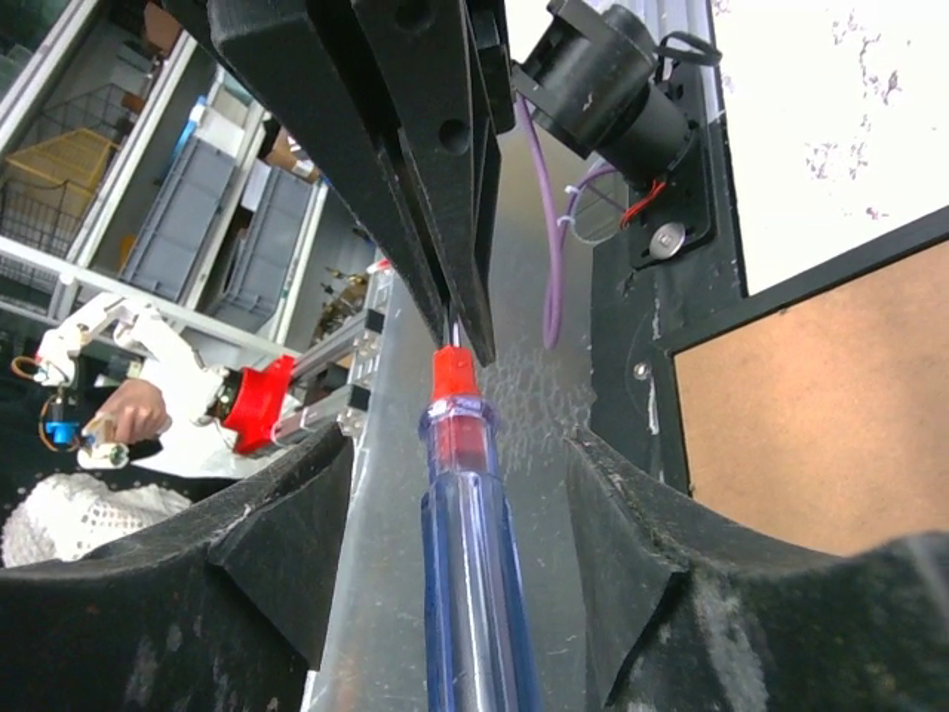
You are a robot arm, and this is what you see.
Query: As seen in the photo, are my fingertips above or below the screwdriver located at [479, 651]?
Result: above
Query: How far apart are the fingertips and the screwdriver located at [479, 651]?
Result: 2.3 inches
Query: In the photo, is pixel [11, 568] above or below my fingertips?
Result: below
